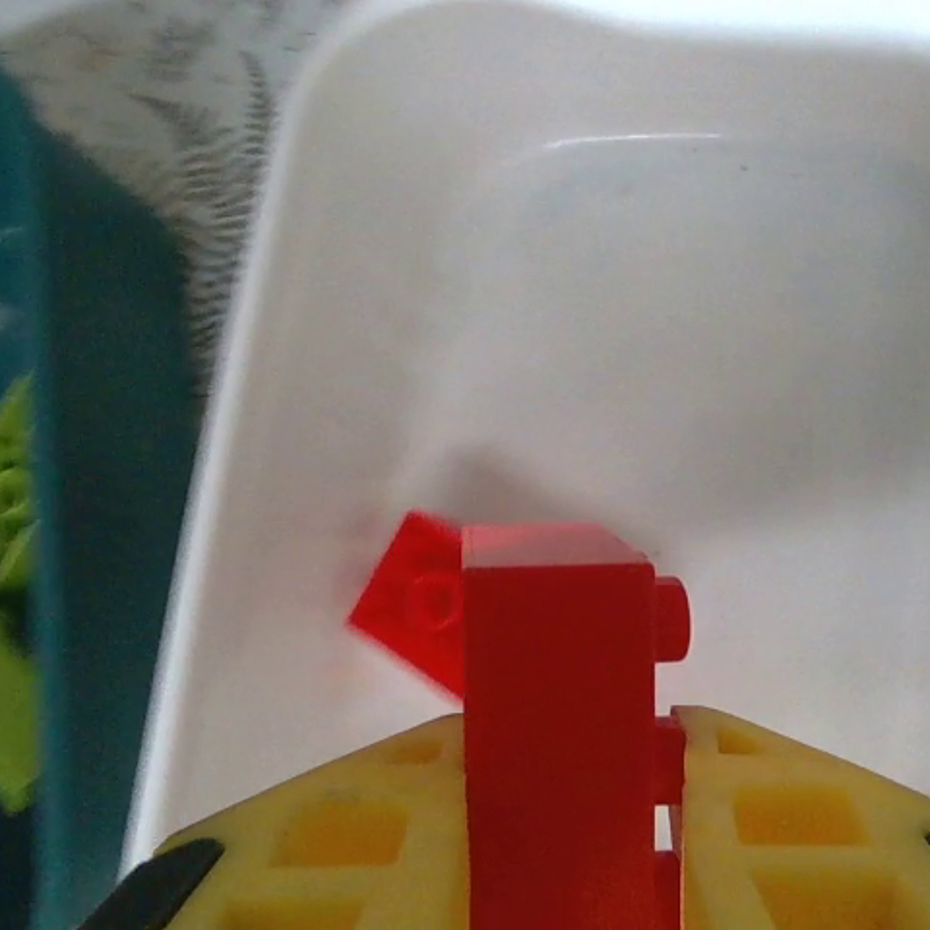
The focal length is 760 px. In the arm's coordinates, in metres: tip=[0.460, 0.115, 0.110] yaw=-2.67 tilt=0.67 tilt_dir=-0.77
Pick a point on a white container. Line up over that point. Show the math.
White container: at (781, 289)
Spot straight below the gripper: (571, 752)
Error right in the picture ≈ 0.033 m
Error up in the picture ≈ 0.094 m
Picture right, in the arm's axes = (cos(yaw), sin(yaw)) = (cos(-2.67), sin(-2.67)) = (-0.891, -0.454)
Picture up, in the arm's axes = (-sin(yaw), cos(yaw)) = (0.454, -0.891)
Move = error right × picture right + error up × picture up = 0.033 × (-0.891, -0.454) + 0.094 × (0.454, -0.891) = (0.013, -0.099) m
New position = tip + move = (0.460, 0.115) + (0.013, -0.099) = (0.473, 0.016) m
Length of the move = √(0.013² + (-0.099)²) = 0.100 m
Lined up to begin with (within 0.02 m)? 0.100 ≥ 0.02, so no
